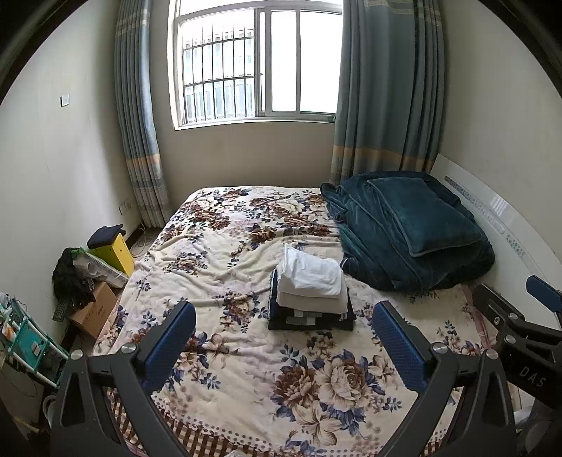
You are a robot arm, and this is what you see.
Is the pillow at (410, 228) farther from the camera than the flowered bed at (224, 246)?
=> no
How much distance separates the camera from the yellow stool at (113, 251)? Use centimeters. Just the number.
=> 107.5
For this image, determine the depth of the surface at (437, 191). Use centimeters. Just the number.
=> 86.2
